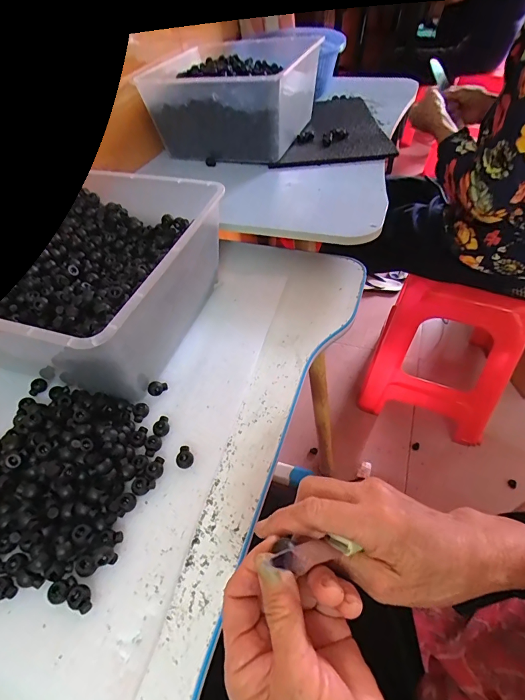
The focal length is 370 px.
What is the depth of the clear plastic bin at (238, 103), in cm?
75.7
